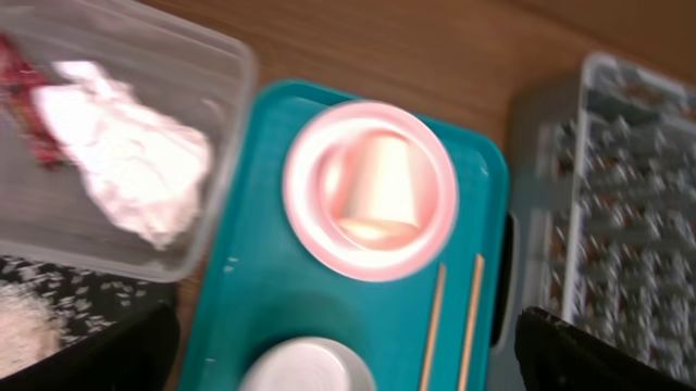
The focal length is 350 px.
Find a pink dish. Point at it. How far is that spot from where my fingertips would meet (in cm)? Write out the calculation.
Where the fingertips would meet: pixel (345, 321), depth ≈ 9.5 cm
Pink dish: pixel (359, 123), depth ≈ 38.3 cm
Ahead = object depth − fingertip depth = 38.3 − 9.5 = 28.8 cm
Right of the fingertips ≈ 1.2 cm
Down from the fingertips ≈ -11.3 cm
Distance = √(ahead² + right² + down²) = √(28.8² + 1.2² + (-11.3)²) = 31.0 cm
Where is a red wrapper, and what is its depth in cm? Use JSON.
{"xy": [20, 77], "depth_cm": 27.7}
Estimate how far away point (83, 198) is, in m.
0.314
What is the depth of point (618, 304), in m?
0.432
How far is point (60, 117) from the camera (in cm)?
27.5
